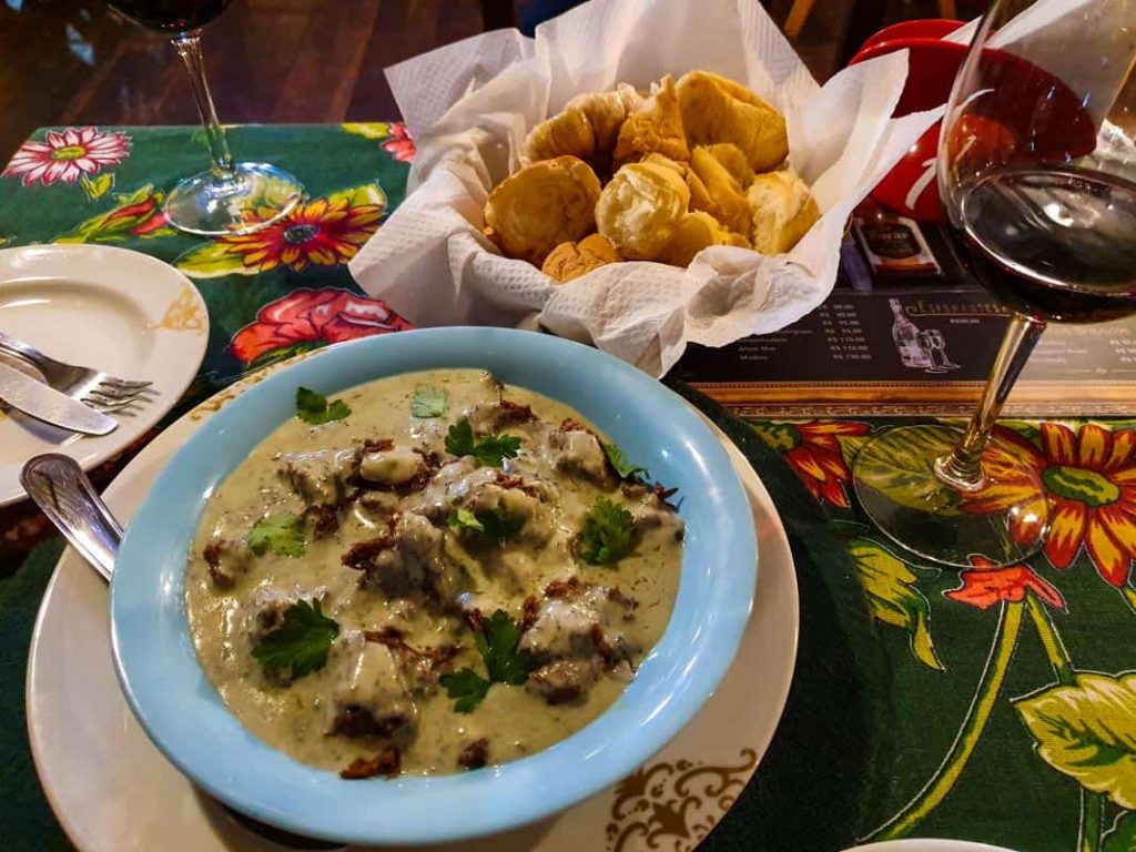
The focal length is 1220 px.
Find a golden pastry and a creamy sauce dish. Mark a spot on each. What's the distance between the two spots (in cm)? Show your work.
Golden pastry: pixel (541, 208), depth ≈ 59.4 cm
Creamy sauce dish: pixel (427, 577), depth ≈ 42.3 cm
Difference in the image plane ≈ 16.2 cm
Depth difference = 59.4 − 42.3 = 17.1 cm
Distance = √(difference in the image plane² + depth difference²) = √(16.2² + 17.1²) = 23.6 cm
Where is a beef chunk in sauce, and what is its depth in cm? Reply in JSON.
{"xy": [576, 639], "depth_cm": 39.9}
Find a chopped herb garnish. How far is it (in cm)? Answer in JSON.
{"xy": [495, 663], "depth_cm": 40.3}
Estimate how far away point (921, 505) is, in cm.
50.5
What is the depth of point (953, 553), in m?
0.487
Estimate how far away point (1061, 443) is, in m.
0.531
